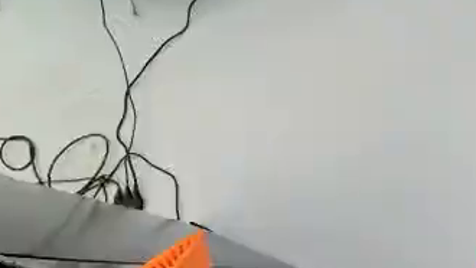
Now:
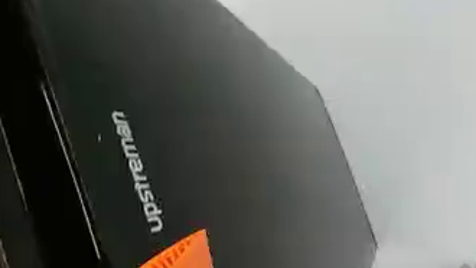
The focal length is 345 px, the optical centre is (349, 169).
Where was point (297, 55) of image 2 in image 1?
[293, 244]
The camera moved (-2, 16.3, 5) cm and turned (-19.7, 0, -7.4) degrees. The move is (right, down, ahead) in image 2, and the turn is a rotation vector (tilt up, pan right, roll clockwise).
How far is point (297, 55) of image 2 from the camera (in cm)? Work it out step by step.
Same point in image 1: (293, 244)
Lens distortion: small
Without the rotation = (293, 244) rotated by (19.7, 0, 7.4) degrees = (292, 117)
Disparity in y = 117 - 55 = 62 px
Pixels from centre = 117 - 169 = -52 px
Depth = (focal length · move down - pixels from centre · move ahead) / disparity = (345 · 16.3 - (-52) · 5) / 62 = (5623.5 - (-260)) / 62 = 5883.5 / 62 = 94.9 cm
